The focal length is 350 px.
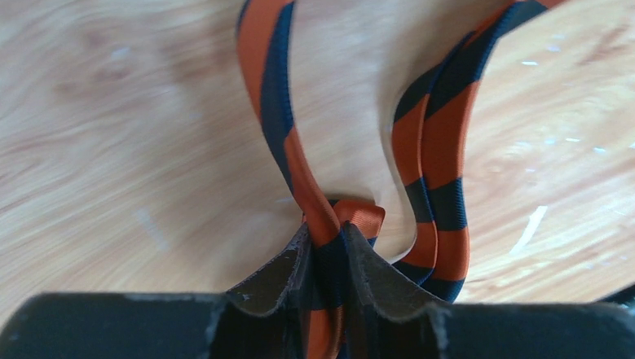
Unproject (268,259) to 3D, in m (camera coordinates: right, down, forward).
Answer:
(-0.023, 0.037, 0.165)

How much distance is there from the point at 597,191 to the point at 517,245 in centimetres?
5.4

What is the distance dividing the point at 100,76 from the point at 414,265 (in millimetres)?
156

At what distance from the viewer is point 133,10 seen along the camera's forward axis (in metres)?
0.11

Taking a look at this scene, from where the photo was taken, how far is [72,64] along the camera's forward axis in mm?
110

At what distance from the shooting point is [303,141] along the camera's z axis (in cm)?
13.9

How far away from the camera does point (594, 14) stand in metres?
0.14

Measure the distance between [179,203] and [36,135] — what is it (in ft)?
0.16

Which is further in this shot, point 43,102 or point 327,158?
point 327,158

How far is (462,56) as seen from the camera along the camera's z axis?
130 mm

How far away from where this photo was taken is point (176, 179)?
136 mm

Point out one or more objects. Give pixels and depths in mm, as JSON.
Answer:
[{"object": "light wooden worktop", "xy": [103, 111], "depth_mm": 119}]

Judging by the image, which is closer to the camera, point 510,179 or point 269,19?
point 269,19

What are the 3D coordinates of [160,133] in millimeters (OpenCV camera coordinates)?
(-55, -16, 126)

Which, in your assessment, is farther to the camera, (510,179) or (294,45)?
(510,179)

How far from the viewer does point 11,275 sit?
0.464 feet

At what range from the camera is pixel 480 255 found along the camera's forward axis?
197mm

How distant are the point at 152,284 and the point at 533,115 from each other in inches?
7.41
